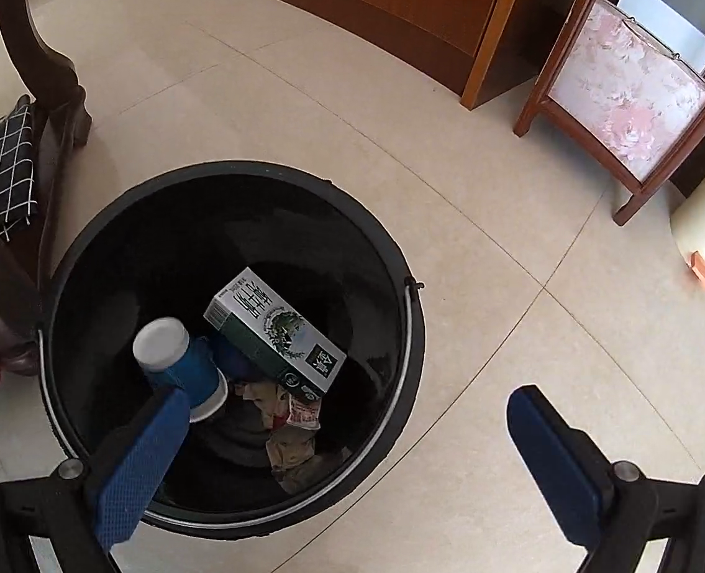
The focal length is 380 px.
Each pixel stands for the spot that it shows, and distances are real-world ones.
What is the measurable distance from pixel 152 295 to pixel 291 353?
0.133 meters

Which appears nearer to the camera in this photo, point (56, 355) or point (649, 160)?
point (56, 355)

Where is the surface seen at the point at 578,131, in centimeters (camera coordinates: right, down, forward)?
(42.7, -28.8, 58.2)

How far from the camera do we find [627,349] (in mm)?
500

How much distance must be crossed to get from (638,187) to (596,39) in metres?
0.280

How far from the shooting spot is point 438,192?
58.4 cm

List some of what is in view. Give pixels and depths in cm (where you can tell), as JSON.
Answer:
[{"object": "green carton", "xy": [275, 330], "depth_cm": 32.8}, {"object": "carved stand", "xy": [582, 20], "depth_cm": 43.1}, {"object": "bin", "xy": [231, 346], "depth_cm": 35.7}, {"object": "dark table leg", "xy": [39, 41]}, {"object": "blue cup", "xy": [179, 362]}]

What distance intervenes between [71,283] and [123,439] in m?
0.192

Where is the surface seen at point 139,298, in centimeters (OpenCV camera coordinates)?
(-17.9, 1.1, 28.6)

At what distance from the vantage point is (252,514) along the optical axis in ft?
0.514

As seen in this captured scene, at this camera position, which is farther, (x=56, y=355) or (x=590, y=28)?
(x=590, y=28)

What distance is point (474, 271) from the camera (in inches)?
20.73

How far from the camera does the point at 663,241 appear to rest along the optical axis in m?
0.628

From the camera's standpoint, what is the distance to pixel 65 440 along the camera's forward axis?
15.4cm

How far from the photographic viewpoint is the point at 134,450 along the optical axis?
0.072 metres

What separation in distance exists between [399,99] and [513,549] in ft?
2.537

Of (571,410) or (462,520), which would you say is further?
(571,410)

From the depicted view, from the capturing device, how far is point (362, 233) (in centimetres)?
24.1
